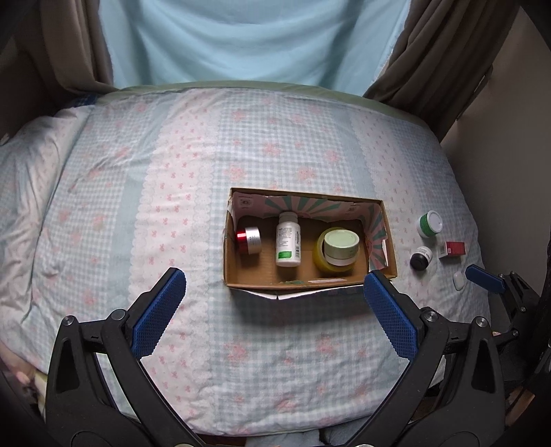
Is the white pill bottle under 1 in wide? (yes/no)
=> No.
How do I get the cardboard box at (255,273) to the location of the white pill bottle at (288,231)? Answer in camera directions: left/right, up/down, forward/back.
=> Right 2.5 in; up 3.3 in; forward 0.0 in.
